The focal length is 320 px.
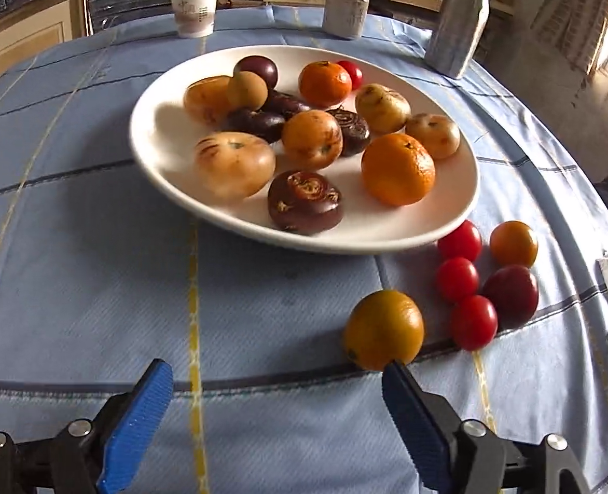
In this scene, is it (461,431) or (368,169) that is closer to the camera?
(461,431)

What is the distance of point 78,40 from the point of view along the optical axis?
1.228ft

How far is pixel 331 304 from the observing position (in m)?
0.167

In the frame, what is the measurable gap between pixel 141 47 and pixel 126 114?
204 mm

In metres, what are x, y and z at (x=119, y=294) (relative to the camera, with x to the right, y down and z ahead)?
(-0.099, 0.024, 0.150)

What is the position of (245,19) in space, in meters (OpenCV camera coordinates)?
(-0.086, -0.383, 0.428)

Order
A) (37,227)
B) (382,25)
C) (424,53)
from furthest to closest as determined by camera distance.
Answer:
(382,25), (424,53), (37,227)

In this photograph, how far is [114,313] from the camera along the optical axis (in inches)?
5.65

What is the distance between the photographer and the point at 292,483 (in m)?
0.113

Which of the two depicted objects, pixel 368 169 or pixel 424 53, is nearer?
pixel 368 169

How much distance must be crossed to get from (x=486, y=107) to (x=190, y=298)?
0.455 m

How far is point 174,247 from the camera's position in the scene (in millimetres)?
171

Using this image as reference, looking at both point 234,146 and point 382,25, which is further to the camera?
point 382,25

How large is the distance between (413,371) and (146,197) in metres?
0.192

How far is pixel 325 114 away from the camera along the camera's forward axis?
182 mm

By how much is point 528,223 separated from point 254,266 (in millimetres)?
248

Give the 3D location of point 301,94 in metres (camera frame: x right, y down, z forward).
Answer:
(0.000, -0.139, 0.268)

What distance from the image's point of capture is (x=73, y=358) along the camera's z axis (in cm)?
12.5

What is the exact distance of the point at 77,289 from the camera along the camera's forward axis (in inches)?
5.77

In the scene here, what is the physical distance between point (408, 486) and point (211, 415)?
10.3cm

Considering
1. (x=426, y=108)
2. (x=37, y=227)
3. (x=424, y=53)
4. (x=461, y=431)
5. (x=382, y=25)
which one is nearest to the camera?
(x=461, y=431)

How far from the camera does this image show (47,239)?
0.526ft

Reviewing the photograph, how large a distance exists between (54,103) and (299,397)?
387 mm
